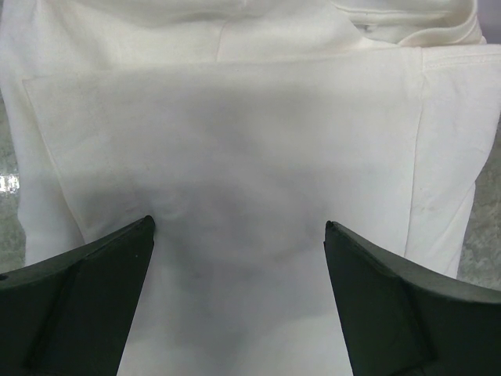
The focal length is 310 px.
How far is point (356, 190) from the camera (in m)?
0.185
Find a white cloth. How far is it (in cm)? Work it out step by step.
Location: (247, 123)
Opposite edges: (21, 188), (473, 188)
Apparent size = 473 - 21 = 452 px
Physical size: about 24.7 cm
Depth = focal length * physical size / apparent size = 310 * 24.7 / 452 = 16.9 cm
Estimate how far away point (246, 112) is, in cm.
16.4
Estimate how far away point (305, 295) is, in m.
0.189
